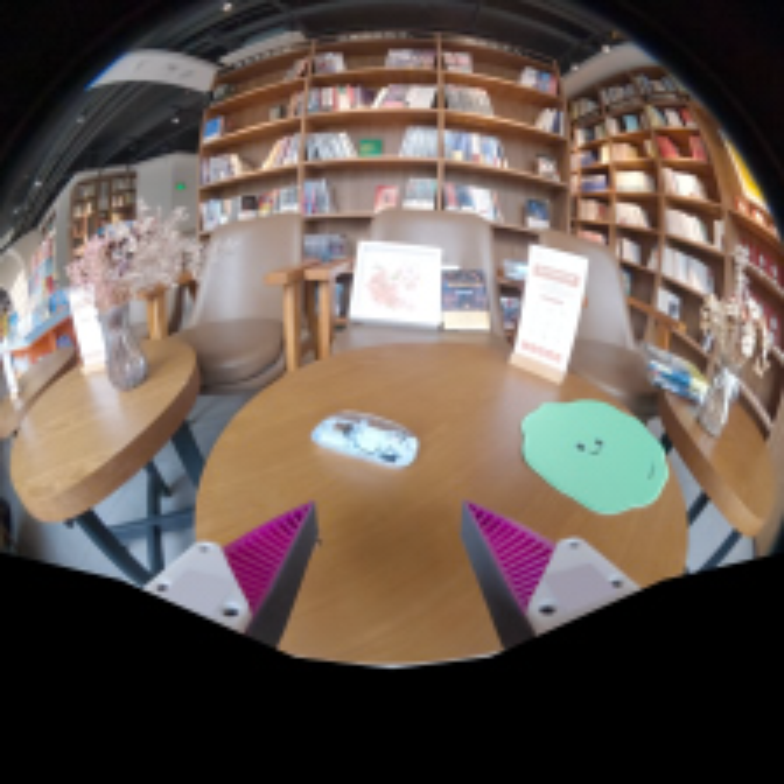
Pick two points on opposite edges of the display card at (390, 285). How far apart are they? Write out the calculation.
Physical size ~ 28.1 cm
Opposite edges: (355, 285), (439, 285)
Size in the image = 439 - 355 = 84 px
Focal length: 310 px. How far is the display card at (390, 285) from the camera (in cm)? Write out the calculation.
Distance from the camera = focal length * physical size / size in the image = 310 * 28.1 / 84 = 103.7 cm
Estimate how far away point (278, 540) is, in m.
0.11
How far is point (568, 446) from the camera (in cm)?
33.2
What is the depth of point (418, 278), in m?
0.98
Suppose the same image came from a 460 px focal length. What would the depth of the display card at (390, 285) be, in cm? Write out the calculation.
Distance from the camera = focal length * physical size / size in the image = 460 * 28.1 / 84 = 153.9 cm
